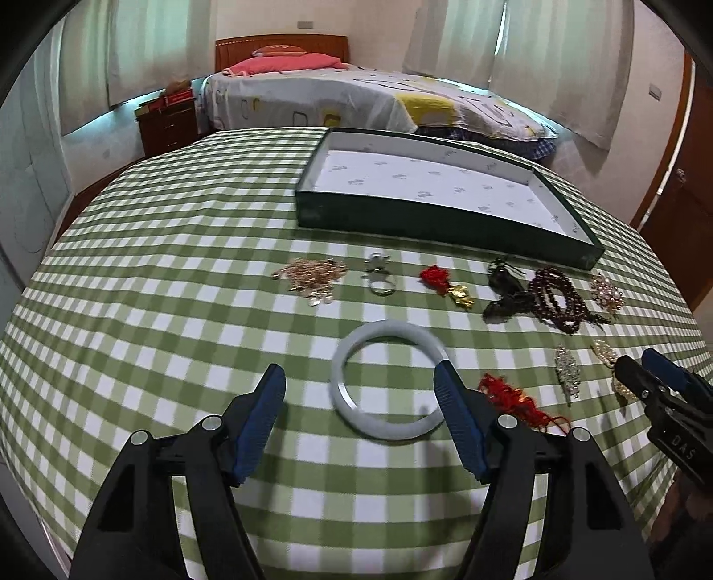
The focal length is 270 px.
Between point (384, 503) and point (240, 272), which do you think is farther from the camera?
point (240, 272)

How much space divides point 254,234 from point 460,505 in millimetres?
238

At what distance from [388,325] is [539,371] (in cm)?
11.1

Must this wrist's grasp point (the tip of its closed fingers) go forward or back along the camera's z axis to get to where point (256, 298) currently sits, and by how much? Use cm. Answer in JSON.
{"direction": "forward", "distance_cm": 4.2}

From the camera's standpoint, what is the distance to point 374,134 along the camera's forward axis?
336 millimetres

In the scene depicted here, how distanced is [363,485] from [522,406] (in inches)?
3.65

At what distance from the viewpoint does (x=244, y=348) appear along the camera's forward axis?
0.147m

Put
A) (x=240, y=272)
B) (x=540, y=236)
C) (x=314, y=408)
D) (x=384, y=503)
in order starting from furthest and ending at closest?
(x=540, y=236)
(x=240, y=272)
(x=314, y=408)
(x=384, y=503)

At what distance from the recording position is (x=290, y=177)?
28.8cm

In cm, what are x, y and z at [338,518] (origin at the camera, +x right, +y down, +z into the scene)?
(-1.0, 10.0, 9.4)

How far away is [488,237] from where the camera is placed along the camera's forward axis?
21.8 centimetres

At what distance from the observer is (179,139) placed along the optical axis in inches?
56.04

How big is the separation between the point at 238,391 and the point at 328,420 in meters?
0.051

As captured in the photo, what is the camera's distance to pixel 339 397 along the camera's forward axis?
131 millimetres

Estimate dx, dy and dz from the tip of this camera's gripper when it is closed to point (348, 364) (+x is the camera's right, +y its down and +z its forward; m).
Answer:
(-0.006, 0.002, 0.018)

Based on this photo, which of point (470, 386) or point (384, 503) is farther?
point (470, 386)

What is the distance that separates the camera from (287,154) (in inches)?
13.28

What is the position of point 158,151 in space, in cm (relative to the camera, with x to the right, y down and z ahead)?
(-146.9, -107.0, 136.7)

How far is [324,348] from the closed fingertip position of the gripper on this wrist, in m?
0.031

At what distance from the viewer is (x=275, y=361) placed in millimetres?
145

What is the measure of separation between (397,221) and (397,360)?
0.115 metres

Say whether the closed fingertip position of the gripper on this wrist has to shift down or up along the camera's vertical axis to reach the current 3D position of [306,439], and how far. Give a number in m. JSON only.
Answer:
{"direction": "down", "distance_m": 0.034}

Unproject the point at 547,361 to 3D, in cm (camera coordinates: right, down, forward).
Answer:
(13.3, 4.5, 15.7)

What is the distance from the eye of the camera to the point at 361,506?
99mm

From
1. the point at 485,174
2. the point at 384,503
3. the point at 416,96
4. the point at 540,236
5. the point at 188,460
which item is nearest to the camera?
the point at 188,460

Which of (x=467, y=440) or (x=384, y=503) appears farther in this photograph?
(x=384, y=503)

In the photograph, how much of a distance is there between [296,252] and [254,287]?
4.5cm
